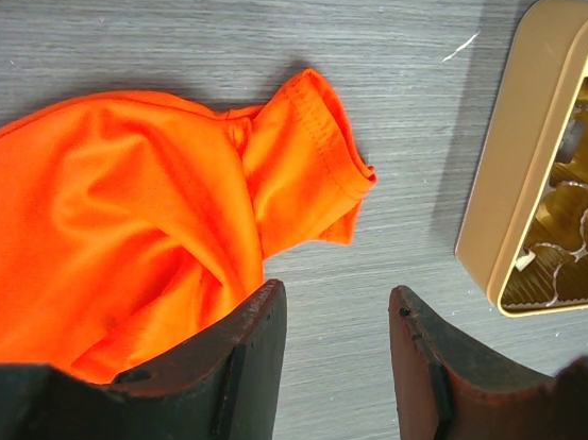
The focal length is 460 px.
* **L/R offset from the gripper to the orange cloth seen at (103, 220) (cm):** left 11.6
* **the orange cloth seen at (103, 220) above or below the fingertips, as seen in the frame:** above
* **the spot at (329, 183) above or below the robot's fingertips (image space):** above
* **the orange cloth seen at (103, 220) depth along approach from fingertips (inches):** 2.7
